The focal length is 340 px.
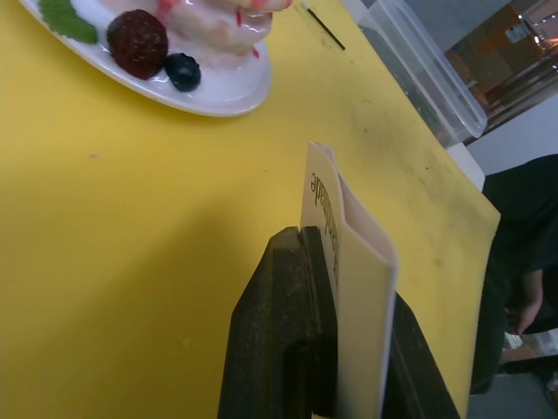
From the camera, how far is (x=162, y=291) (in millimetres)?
101

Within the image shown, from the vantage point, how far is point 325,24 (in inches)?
13.47

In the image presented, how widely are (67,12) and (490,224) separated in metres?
0.428

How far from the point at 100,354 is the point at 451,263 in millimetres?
252

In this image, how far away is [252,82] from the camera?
164mm

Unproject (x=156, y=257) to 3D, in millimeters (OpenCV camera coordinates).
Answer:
(-38, 14, 105)

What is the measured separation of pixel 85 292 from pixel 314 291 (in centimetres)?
6.2

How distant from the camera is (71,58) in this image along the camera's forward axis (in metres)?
0.120

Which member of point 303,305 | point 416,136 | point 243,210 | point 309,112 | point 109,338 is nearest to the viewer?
point 303,305

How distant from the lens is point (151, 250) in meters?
0.105

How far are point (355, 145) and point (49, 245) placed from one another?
8.04 inches

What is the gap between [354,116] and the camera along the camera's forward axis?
274 mm

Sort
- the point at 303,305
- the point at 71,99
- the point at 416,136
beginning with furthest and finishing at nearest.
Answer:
the point at 416,136 → the point at 71,99 → the point at 303,305

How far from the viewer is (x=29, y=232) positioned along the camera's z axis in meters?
0.086

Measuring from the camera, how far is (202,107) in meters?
0.131

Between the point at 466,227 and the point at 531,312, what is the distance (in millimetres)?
932

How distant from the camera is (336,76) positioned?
28.9cm

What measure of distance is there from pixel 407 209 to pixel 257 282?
0.211m

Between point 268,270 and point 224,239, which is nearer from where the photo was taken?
point 268,270

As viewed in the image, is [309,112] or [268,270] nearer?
[268,270]

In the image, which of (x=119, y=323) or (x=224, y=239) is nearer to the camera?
(x=119, y=323)

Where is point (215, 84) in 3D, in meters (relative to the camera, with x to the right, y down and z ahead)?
(-0.027, -0.053, 0.144)

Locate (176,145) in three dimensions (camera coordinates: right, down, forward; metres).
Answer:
(-0.040, -0.025, 0.134)
